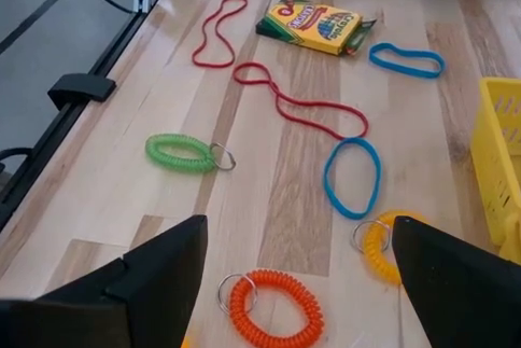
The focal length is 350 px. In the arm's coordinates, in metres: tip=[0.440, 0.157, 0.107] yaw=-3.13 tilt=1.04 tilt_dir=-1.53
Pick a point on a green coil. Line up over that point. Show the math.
Green coil: at (194, 166)
Where the gripper would land: (295, 330)
Error right in the picture ≈ -0.073 m
Error up in the picture ≈ 0.119 m
Picture right, in the arm's axes = (cos(yaw), sin(yaw)) = (cos(-3.13), sin(-3.13)) = (-1.000, -0.012)
Picture up, in the arm's axes = (-sin(yaw), cos(yaw)) = (0.012, -1.000)
Move = error right * picture right + error up * picture up = -0.073 * (-1.000, -0.012) + 0.119 * (0.012, -1.000) = (0.074, -0.118) m
Goal = tip + move = (0.440, 0.157) + (0.074, -0.118) = (0.514, 0.039) m
Distance to move = sqrt(0.074^2 + (-0.118)^2) = 0.139 m
Lined up before the move (within 0.02 m)? 0.139 >= 0.02, so no
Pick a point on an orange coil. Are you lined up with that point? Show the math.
Orange coil: at (275, 345)
Where the gripper would land: (295, 330)
Error right in the picture ≈ -0.012 m
Error up in the picture ≈ -0.008 m
Picture right, in the arm's axes = (cos(yaw), sin(yaw)) = (cos(-3.13), sin(-3.13)) = (-1.000, -0.012)
Picture up, in the arm's axes = (-sin(yaw), cos(yaw)) = (0.012, -1.000)
Move = error right * picture right + error up * picture up = -0.012 * (-1.000, -0.012) + (-0.008) * (0.012, -1.000) = (0.012, 0.008) m
Goal = tip + move = (0.440, 0.157) + (0.012, 0.008) = (0.452, 0.165) m
Distance to move = sqrt(0.012^2 + 0.008^2) = 0.014 m
Lined up (within 0.02 m)? 0.014 < 0.02, so yes
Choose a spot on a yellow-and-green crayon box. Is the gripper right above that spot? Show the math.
Yellow-and-green crayon box: at (321, 27)
Where the gripper would land: (295, 330)
Error right in the picture ≈ 0.041 m
Error up in the picture ≈ 0.292 m
Picture right, in the arm's axes = (cos(yaw), sin(yaw)) = (cos(-3.13), sin(-3.13)) = (-1.000, -0.012)
Picture up, in the arm's axes = (-sin(yaw), cos(yaw)) = (0.012, -1.000)
Move = error right * picture right + error up * picture up = 0.041 * (-1.000, -0.012) + 0.292 * (0.012, -1.000) = (-0.037, -0.292) m
Goal = tip + move = (0.440, 0.157) + (-0.037, -0.292) = (0.403, -0.135) m
Distance to move = sqrt((-0.037)^2 + (-0.292)^2) = 0.294 m
Lined up (within 0.02 m)? 0.294 >= 0.02, so no
